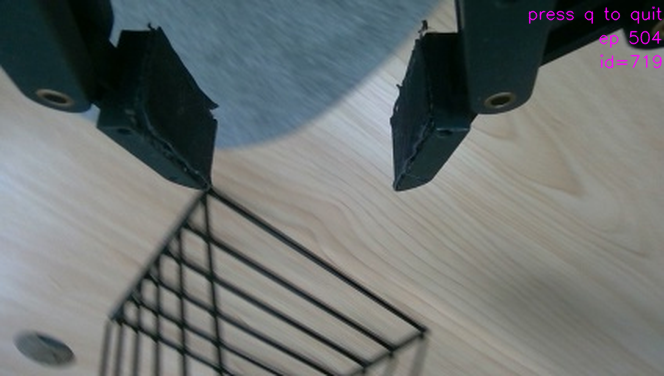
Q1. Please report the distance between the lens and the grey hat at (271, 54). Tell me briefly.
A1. 0.158m, roughly.

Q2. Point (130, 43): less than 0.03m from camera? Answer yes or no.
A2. No

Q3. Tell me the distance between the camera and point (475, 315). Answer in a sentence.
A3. Point (475, 315) sits about 0.246m away.

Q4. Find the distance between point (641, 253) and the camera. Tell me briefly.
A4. 0.210m from the camera.

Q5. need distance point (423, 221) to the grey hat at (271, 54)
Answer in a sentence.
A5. It's about 0.127m.

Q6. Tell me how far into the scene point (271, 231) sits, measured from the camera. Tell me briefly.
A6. Approximately 0.214m.

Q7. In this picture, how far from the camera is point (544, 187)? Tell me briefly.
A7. Depth: 0.190m.

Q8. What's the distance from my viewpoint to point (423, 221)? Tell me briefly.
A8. Roughly 0.206m.

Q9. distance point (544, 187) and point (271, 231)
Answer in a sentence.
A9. I'd say 0.161m.

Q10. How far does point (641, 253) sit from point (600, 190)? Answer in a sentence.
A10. That's roughly 0.061m.

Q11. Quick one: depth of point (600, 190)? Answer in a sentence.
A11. Point (600, 190) sits about 0.189m away.

